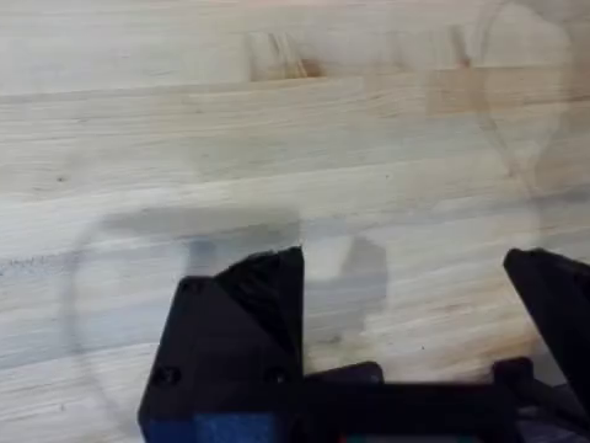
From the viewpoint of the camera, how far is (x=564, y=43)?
0.504 meters

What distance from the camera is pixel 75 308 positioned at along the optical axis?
0.396 m

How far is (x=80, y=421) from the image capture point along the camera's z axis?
1.295ft

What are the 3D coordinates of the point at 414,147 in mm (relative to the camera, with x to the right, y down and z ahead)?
(125, -77, 464)

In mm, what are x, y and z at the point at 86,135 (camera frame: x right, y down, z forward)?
(-184, -76, 400)

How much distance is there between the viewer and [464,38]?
47.8 cm

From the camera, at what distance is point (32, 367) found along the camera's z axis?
15.27 inches

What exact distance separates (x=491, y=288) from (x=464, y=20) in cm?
29.0

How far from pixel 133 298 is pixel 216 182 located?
0.129m

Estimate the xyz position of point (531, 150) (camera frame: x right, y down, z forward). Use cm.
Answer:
(26.3, -7.8, 49.2)

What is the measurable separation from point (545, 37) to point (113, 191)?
48.7 centimetres

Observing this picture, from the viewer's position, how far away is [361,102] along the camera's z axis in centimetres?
45.3

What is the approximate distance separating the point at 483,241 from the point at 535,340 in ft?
0.415

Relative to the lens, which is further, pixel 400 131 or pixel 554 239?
pixel 554 239

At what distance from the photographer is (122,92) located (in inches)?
16.03

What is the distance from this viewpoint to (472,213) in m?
0.477

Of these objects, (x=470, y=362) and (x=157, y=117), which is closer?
(x=157, y=117)

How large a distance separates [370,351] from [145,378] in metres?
0.217

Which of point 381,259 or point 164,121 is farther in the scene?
point 381,259

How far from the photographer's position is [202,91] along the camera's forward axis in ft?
1.383

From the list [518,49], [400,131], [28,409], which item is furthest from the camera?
[518,49]

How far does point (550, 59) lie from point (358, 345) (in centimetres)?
38.2

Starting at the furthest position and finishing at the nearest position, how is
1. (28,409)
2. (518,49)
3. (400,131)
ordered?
(518,49)
(400,131)
(28,409)
